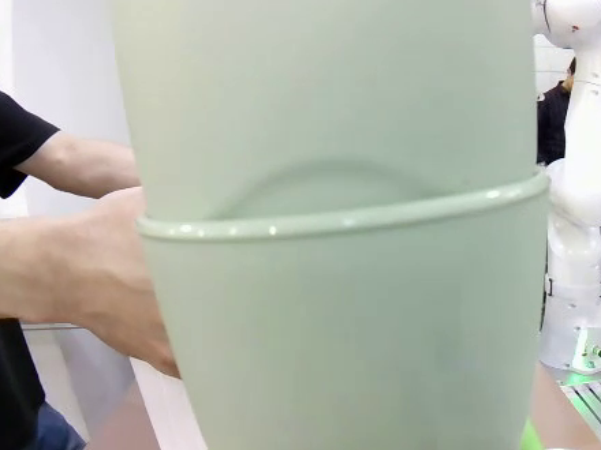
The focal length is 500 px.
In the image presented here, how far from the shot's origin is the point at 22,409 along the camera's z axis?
1.920 ft

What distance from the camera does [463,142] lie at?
6.2cm

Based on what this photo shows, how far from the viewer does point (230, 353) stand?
7.2 cm

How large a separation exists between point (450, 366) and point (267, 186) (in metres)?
0.037

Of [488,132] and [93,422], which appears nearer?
[488,132]

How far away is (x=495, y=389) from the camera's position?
7.3 cm

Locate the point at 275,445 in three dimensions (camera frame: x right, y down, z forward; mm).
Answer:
(-4, 35, 74)

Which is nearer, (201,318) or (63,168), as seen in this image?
(201,318)

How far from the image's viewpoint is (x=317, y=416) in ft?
0.230

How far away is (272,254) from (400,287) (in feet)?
0.057

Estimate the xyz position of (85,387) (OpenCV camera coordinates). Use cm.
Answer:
(-97.8, 70.7, 199.7)

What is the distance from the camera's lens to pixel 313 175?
6.3 cm

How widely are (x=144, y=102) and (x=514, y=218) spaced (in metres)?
0.056

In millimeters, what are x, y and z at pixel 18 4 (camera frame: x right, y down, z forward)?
(-1141, -908, 1643)

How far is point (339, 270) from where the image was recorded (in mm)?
63

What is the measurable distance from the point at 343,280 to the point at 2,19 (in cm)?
210.4

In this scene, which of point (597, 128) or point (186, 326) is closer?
point (186, 326)

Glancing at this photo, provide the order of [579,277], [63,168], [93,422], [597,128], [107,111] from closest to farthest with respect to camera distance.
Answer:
[63,168], [597,128], [579,277], [93,422], [107,111]

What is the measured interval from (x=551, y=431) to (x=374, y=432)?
0.515 m

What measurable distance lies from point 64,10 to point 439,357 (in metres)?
2.501

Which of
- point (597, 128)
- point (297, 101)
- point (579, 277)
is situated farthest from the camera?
point (579, 277)

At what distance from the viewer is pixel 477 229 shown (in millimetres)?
64

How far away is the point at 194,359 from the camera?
7.7 centimetres
